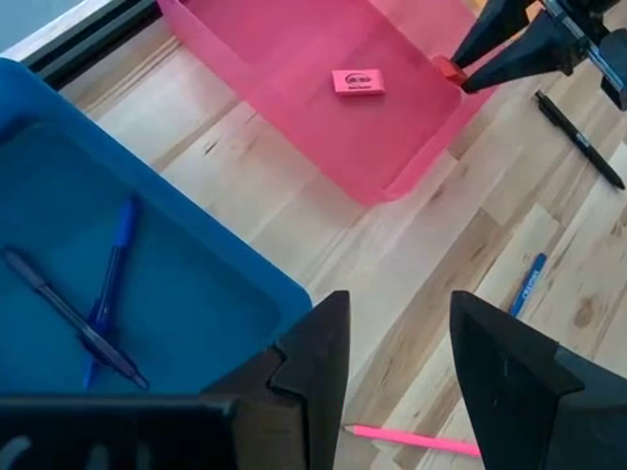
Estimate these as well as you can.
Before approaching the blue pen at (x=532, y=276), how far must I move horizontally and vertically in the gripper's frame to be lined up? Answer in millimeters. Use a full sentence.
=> To line the gripper up with the blue pen at (x=532, y=276) in its own frame, it should move 147 millimeters right and 118 millimeters down.
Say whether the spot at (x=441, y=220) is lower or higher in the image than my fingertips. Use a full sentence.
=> In the image, the spot at (x=441, y=220) appears higher than the fingertips.
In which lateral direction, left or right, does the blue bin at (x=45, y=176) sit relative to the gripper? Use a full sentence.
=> Relative to the end effector, the blue bin at (x=45, y=176) falls on the left.
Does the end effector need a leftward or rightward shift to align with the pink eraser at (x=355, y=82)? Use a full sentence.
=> To bring the tool in line with the pink eraser at (x=355, y=82), nudge it left.
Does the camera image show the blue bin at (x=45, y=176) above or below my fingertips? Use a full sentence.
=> In the camera image, the blue bin at (x=45, y=176) is above the fingertips.
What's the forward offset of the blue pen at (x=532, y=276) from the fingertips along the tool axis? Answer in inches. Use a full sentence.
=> Along the tool axis, the blue pen at (x=532, y=276) sits beyond the tool tip by 10.9 inches.
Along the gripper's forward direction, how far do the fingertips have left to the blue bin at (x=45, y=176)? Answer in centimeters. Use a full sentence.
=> Moving straight along its axis, the tool tip reaches the level of the blue bin at (x=45, y=176) after 20.3 centimeters.
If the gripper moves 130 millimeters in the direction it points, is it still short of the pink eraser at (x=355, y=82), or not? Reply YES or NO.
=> YES
